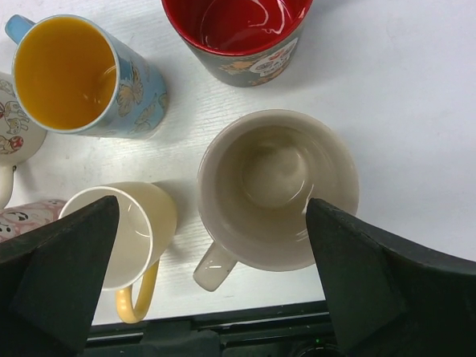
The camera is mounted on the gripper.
How far is the tall cream mug at (136, 226) from the end of the gripper fingers (centimetres)? Just the number.
20.9

